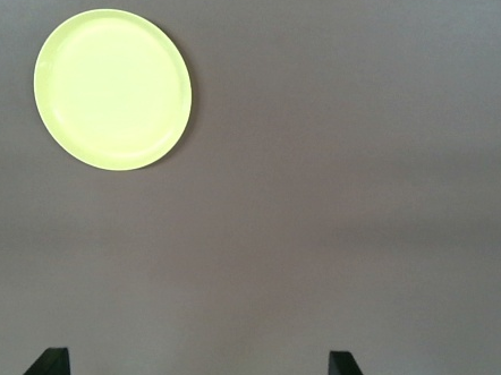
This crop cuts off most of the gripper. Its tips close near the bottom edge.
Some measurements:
Please report the left/right offset of the yellow plate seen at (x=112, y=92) from the gripper. Roughly is fine. I'd say 13cm to the left.
what depth is the yellow plate at
Roughly is fine. Roughly 53cm.
